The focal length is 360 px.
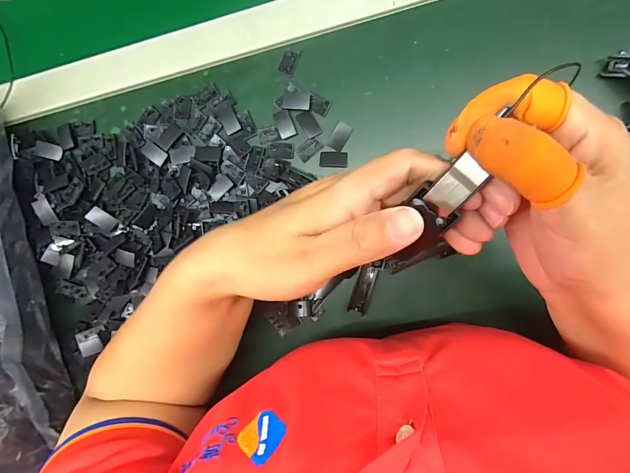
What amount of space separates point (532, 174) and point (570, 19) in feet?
0.876

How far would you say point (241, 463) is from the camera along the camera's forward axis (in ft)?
0.626

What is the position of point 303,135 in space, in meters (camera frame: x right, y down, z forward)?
(-0.010, -0.096, 0.337)

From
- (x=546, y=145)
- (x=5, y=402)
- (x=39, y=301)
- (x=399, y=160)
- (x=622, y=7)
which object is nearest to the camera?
(x=546, y=145)

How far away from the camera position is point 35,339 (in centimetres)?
36.5

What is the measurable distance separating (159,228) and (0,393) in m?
0.186

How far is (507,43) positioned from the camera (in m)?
0.306

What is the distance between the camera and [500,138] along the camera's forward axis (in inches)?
5.44

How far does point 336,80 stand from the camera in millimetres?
332

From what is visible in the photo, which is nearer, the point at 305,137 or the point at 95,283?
the point at 305,137

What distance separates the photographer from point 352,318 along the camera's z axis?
33.8cm

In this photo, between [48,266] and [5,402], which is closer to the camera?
[5,402]

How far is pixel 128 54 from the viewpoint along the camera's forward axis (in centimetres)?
35.0

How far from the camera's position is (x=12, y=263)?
0.350m

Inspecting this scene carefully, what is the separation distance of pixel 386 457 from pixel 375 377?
5.1 centimetres

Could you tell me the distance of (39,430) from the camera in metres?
0.338

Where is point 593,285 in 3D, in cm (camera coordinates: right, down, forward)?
(12.6, 2.2, 15.4)

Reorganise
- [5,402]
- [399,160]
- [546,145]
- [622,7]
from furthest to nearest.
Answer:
[5,402]
[622,7]
[399,160]
[546,145]

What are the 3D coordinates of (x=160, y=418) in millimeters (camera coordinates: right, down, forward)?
(-110, 131, 267)

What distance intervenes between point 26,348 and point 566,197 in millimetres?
451

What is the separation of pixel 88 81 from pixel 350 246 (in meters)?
0.357

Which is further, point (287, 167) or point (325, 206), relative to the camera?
point (287, 167)

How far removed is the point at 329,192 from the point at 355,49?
8.65 inches
